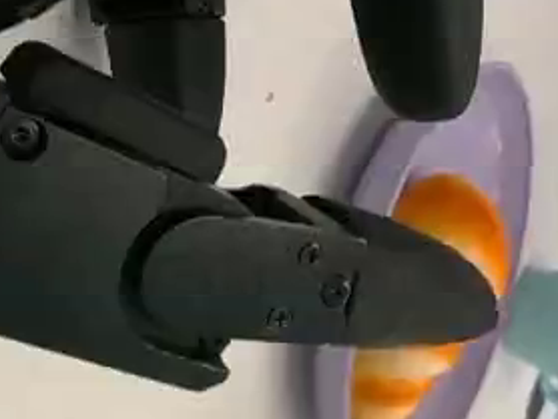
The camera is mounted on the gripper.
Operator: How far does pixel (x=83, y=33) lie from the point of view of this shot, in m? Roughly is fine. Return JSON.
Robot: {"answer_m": 0.19}
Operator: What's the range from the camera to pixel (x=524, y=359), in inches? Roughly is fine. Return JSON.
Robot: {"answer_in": 23}
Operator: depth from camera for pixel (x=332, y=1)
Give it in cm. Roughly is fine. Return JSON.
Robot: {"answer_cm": 28}
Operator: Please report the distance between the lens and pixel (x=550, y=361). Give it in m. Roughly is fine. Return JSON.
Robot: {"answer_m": 0.55}
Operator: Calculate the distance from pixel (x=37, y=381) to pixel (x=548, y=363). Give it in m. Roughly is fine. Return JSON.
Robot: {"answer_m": 0.44}
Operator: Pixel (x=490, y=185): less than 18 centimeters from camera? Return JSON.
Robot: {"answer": false}
